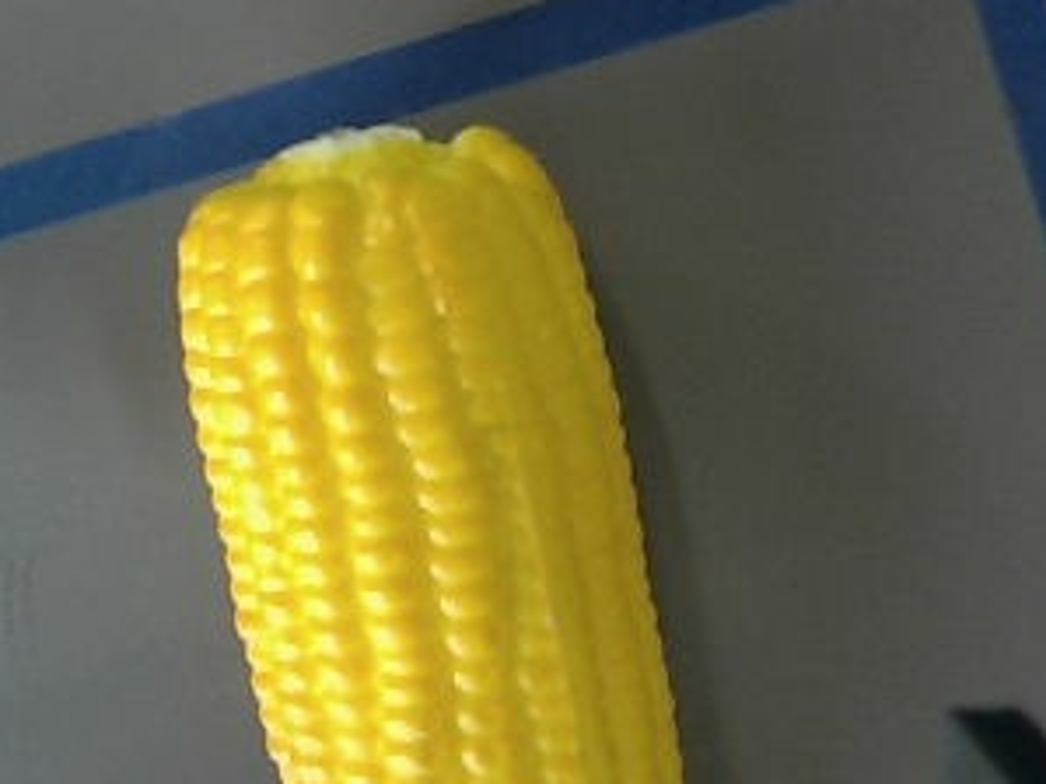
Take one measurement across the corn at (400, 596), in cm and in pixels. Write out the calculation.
Physical span ~ 5.0 cm
Opposite edges: (241, 630), (641, 545)
Span in pixels = sqrt((641 - 241)**2 + (630 - 545)**2) = 409 px
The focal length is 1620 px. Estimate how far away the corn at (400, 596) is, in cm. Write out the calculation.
Depth = focal length * physical span / span in pixels = 1620 * 5.0 / 409 = 19.8 cm
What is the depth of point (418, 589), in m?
0.185
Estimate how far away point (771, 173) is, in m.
0.223
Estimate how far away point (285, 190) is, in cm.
19.2
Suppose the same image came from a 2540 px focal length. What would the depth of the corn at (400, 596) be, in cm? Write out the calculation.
Depth = focal length * physical span / span in pixels = 2540 * 5.0 / 409 = 31.1 cm
